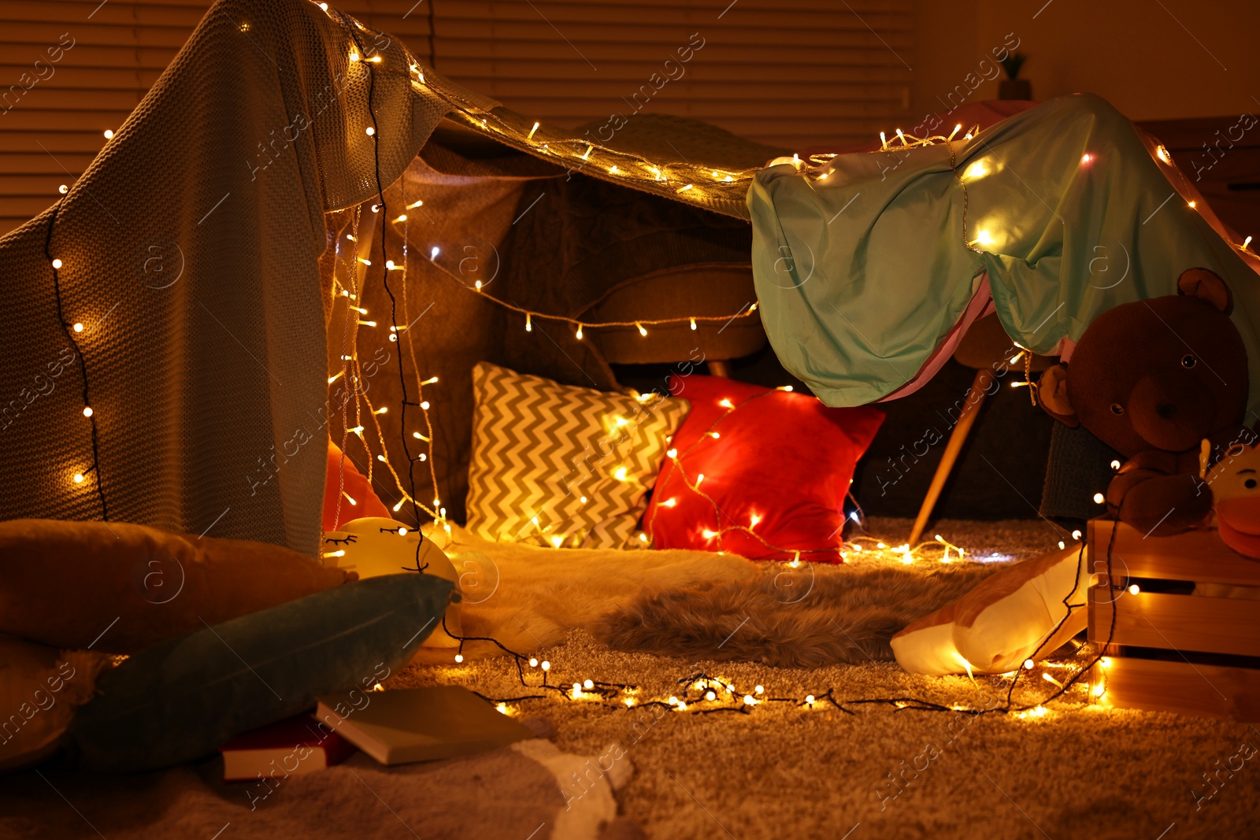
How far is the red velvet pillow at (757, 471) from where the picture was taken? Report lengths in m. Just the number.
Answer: 2.685
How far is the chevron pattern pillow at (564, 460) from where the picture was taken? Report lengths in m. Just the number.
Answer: 2.766
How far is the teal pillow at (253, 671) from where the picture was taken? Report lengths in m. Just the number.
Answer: 1.671
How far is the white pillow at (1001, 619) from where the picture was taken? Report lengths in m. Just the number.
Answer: 1.908
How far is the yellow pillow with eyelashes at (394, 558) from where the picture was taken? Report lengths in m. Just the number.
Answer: 2.103
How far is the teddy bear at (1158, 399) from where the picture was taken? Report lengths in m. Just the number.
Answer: 1.894
